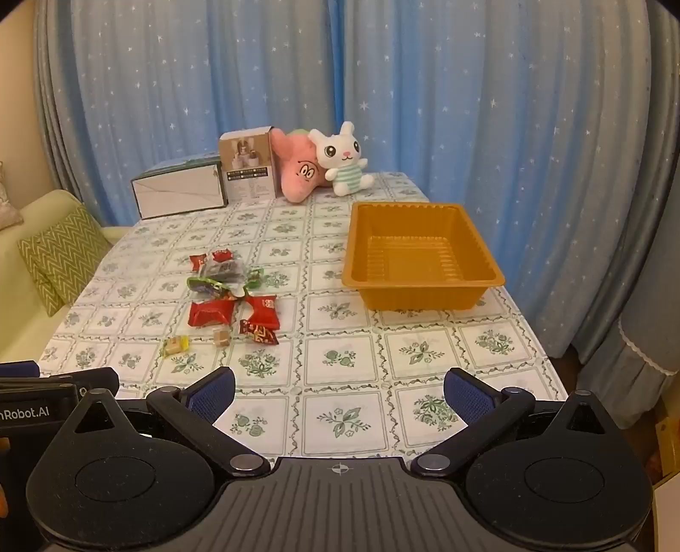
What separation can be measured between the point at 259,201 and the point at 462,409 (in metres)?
0.784

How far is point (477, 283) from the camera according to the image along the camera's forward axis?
1.243ft

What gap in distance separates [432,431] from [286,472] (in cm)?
28.4

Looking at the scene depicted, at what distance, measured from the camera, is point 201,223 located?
0.727 m

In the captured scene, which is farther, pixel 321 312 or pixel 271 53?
pixel 271 53

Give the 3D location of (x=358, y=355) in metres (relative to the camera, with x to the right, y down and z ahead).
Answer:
(0.022, 0.096, 0.380)

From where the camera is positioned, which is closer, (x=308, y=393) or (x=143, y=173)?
(x=308, y=393)

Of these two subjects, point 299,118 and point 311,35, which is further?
point 299,118

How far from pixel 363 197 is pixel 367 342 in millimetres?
478

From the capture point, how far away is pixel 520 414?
2.71 inches

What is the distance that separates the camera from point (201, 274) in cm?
51.2

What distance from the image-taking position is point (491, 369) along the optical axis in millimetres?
343

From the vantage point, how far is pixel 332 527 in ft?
0.127

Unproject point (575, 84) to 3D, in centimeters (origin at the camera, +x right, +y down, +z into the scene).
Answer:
(74.6, -62.7, 67.4)

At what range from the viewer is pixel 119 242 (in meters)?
0.682

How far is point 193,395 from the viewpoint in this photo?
0.088 meters

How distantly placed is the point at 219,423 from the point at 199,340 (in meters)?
0.143

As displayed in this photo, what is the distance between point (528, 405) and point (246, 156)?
0.811 m

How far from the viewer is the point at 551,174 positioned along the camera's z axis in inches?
35.10

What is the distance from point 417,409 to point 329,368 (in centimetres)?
11.4

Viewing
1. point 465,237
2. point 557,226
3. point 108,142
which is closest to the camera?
point 465,237

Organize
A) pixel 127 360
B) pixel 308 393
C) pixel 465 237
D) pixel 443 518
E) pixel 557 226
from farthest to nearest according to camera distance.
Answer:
1. pixel 557 226
2. pixel 465 237
3. pixel 127 360
4. pixel 308 393
5. pixel 443 518

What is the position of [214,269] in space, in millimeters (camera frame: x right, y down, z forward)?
(-215, -13, 521)
